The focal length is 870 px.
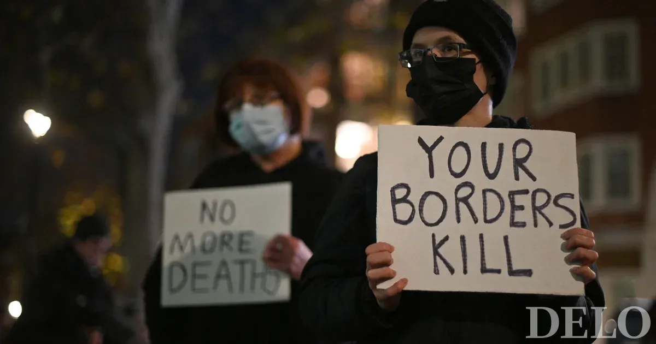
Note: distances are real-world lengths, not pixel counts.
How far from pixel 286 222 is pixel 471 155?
4.89 ft

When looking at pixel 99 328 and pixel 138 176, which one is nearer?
pixel 99 328

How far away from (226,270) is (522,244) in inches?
68.9

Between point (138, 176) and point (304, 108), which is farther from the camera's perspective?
point (138, 176)

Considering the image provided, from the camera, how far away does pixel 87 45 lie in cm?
1176

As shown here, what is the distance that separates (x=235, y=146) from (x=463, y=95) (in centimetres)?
178

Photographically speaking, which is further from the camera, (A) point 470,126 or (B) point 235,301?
(B) point 235,301

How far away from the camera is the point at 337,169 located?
4129 mm

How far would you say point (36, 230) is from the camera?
1029 cm

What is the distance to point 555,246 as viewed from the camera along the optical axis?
2.29m

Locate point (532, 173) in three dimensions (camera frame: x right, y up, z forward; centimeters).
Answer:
(55, -1, 235)

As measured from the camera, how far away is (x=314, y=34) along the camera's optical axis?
74.3ft

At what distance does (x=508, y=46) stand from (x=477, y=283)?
0.80 meters

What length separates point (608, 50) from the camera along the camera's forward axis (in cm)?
2145

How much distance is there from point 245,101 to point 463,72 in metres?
1.57

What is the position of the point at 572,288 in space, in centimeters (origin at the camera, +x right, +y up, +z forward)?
(63, -30, 226)

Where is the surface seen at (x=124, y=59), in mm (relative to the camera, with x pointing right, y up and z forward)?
(-3162, 1753, 13547)

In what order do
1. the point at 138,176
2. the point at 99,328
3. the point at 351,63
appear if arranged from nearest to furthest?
1. the point at 99,328
2. the point at 138,176
3. the point at 351,63

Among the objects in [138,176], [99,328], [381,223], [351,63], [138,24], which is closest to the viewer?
[381,223]

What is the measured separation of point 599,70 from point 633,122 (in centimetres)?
152

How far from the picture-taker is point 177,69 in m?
20.0

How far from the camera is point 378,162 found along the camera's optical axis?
92.0 inches

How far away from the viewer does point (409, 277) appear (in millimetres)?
2250
